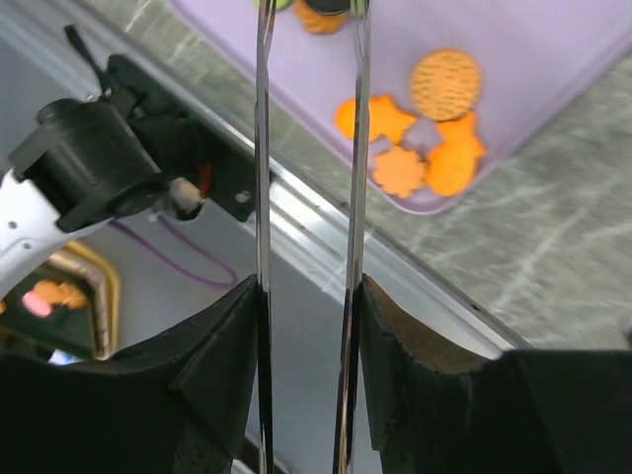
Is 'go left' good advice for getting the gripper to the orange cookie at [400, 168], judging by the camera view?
no
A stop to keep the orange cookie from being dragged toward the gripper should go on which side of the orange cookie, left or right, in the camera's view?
left
